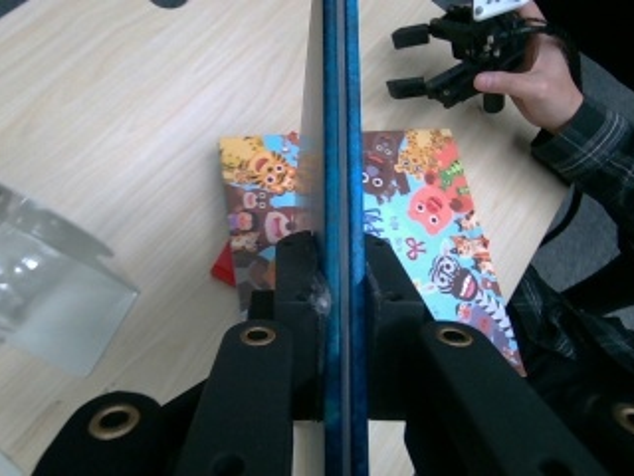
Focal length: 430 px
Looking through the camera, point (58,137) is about 40.1cm away.
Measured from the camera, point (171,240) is 40.1cm away.
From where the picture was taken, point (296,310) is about 8.0cm away.
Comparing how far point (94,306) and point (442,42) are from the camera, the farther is point (442,42).
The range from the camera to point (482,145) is 52.9cm.
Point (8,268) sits 35.5cm from the camera.
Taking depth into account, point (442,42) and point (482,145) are 15.1cm apart.
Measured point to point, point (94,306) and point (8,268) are 8.0cm apart.
